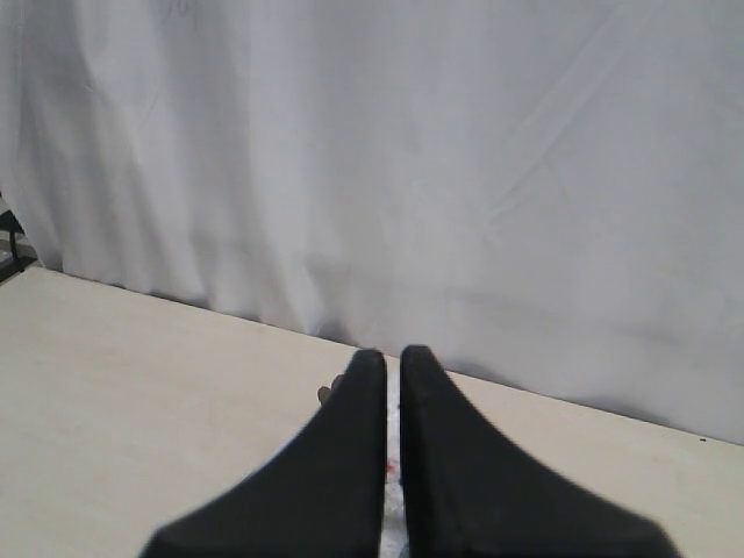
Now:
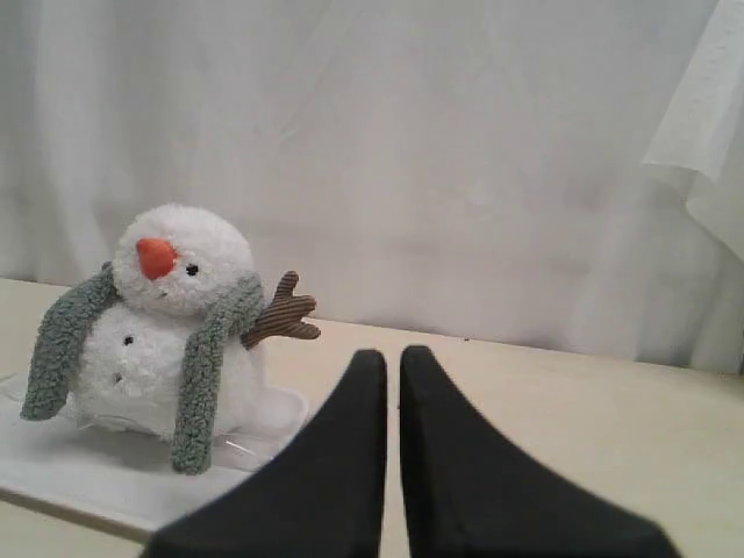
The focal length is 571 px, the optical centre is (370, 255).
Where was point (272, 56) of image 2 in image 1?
[488, 133]
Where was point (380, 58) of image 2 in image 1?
[627, 137]
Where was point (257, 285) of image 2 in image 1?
hidden
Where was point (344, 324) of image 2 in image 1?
[549, 399]
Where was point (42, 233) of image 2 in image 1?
[262, 280]
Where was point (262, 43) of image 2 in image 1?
[477, 119]
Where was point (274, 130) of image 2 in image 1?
[486, 208]
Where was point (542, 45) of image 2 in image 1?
out of view
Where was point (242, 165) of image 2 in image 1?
[449, 240]
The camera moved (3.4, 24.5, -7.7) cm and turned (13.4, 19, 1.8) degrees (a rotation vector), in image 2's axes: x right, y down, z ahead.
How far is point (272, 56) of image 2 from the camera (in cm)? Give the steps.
In image 1: (488, 133)
Lens distortion: small
With the camera's turn undone = (488, 133) rotated by (-13.4, -19, -1.8) degrees = (294, 270)
Shift in y = 270 − 56 = 214 px
Pixels from centre = 270 − 255 = 15 px
Depth = (focal length × move down − pixels from centre × move ahead) / shift = (571 × 24.5 − 15 × (-7.7)) / 214 = (13989.5 − (-115.5)) / 214 = 14105 / 214 = 65.9 cm
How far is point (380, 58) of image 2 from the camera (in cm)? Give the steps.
In image 1: (627, 137)
Lens distortion: small
With the camera's turn undone = (627, 137) rotated by (-13.4, -19, -1.8) degrees = (417, 273)
Shift in y = 273 − 58 = 215 px
Pixels from centre = 273 − 255 = 18 px
Depth = (focal length × move down − pixels from centre × move ahead) / shift = (571 × 24.5 − 18 × (-7.7)) / 215 = (13989.5 − (-138.6)) / 215 = 14128.1 / 215 = 65.7 cm
